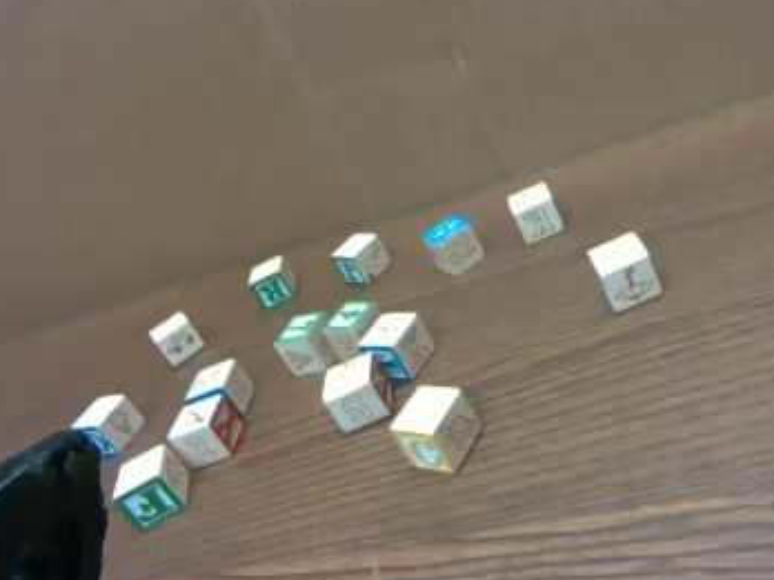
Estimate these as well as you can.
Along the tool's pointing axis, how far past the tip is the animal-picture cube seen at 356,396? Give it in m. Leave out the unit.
0.259

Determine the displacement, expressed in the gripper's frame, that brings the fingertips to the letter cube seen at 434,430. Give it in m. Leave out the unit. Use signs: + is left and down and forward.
[+0.024, +0.174, +0.204]

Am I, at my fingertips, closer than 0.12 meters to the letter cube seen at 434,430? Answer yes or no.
no

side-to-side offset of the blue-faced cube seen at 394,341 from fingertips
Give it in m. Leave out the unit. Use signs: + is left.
+0.054

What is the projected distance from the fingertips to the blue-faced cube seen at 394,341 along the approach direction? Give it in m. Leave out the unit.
0.293

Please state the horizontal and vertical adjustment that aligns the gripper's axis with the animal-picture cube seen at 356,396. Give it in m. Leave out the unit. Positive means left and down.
[+0.073, +0.199]

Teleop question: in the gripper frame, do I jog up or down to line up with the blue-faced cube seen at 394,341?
down

